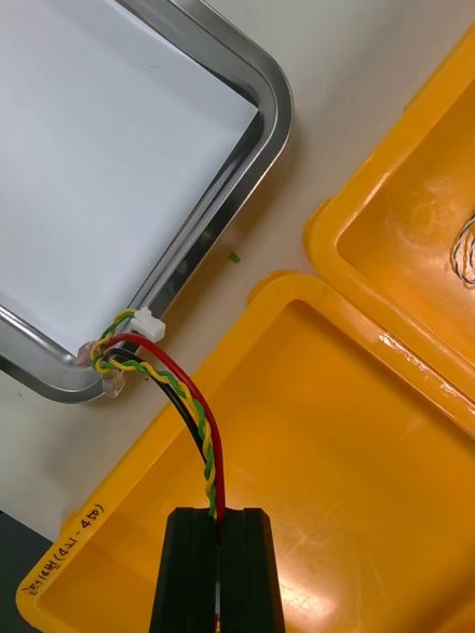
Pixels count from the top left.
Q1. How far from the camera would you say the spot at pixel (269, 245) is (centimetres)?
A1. 29.6 cm

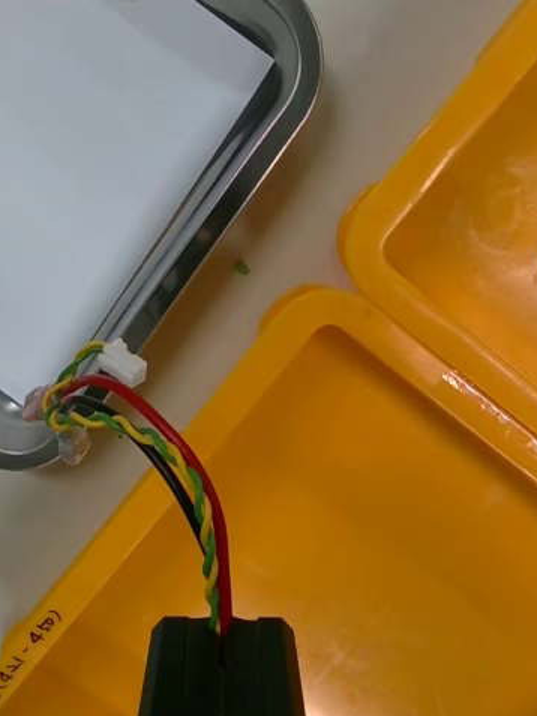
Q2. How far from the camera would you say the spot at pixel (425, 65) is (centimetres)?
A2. 27.6 cm

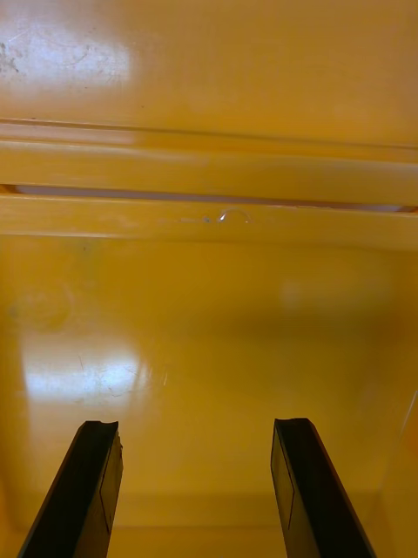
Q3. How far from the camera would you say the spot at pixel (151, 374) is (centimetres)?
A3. 22.5 cm

